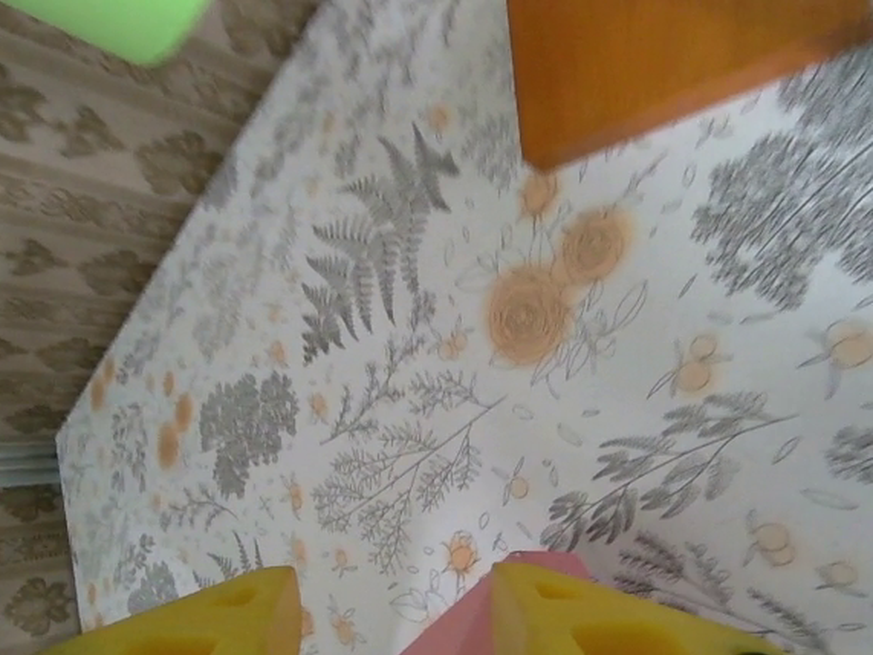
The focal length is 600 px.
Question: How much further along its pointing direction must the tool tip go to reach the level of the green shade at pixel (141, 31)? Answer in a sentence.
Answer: Depth-wise, along the approach, the green shade at pixel (141, 31) lies in front of the fingers by 9.8 cm.

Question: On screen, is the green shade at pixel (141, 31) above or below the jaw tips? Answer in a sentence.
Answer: In the image, the green shade at pixel (141, 31) is above the jaw tips.

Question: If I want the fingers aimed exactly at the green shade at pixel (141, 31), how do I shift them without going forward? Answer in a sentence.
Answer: In the wrist camera view, aligning the jaws with the green shade at pixel (141, 31) takes a move of 6.1 cm left and 8.5 cm up.

